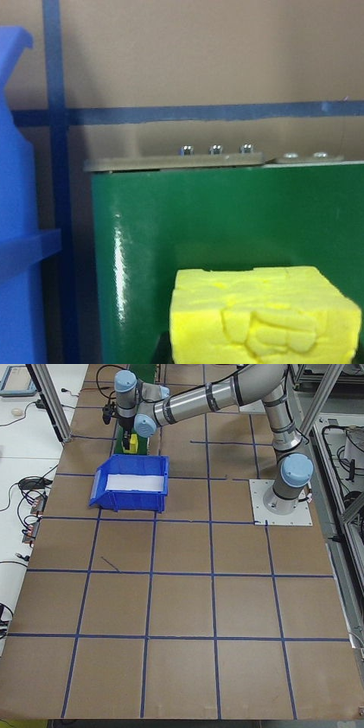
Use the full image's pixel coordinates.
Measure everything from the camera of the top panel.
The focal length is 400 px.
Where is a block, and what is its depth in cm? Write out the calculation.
Position in the image: (264, 338)
Opposite edges: (170, 340), (358, 340)
Span in the image = 358 − 170 = 188 px
Physical span ≈ 5.8 cm
Distance = focal length × physical span ÷ span in the image = 400 × 5.8 ÷ 188 = 12.3 cm
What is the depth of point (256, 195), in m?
0.178
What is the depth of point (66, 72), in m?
0.236
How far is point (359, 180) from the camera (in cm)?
18.3
